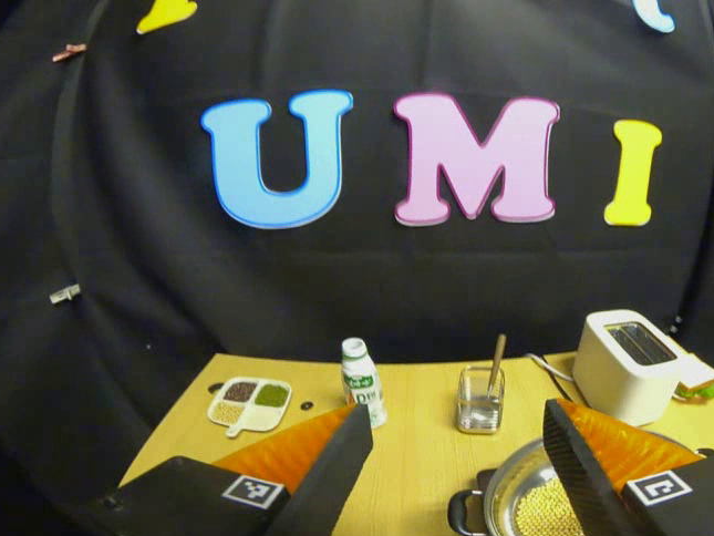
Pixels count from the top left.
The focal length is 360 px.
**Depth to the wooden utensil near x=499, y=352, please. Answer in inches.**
23.1

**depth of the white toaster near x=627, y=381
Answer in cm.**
38.9

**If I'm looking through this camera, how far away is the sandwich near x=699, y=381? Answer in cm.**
37.8

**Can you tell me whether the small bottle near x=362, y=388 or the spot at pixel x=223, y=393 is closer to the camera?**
small bottle near x=362, y=388

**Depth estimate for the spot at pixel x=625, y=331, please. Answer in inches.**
19.0

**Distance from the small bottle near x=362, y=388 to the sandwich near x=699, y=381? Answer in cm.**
60.6

